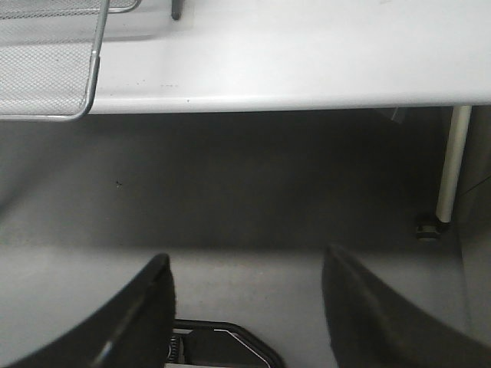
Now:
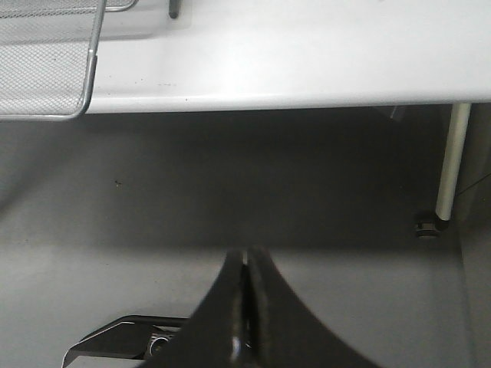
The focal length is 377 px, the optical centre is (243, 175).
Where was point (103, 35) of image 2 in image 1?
[106, 36]
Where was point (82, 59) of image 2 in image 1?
[85, 60]
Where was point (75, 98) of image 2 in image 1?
[78, 99]
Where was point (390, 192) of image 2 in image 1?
[390, 194]
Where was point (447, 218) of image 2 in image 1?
[448, 220]
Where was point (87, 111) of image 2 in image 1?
[90, 112]
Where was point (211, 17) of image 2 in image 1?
[213, 18]
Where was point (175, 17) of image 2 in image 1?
[177, 18]
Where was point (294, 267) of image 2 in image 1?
[295, 268]
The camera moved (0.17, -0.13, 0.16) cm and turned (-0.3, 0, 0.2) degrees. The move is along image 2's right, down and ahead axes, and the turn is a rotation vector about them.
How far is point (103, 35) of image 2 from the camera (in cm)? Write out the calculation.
Match in image 1: (106, 36)
Lens distortion: small
Without the rotation = (106, 36) rotated by (0.3, 0, -0.2) degrees = (105, 34)
Shift in x = 105 - 103 = 2 px, too small to triangulate
Depth by eye ≈ 46.3 cm
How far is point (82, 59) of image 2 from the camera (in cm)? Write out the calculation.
Match in image 1: (85, 60)
Lens distortion: small
Without the rotation = (85, 60) rotated by (0.3, 0, -0.2) degrees = (84, 58)
Shift in x = 84 - 82 = 2 px, too small to triangulate
Depth by eye ≈ 45.4 cm
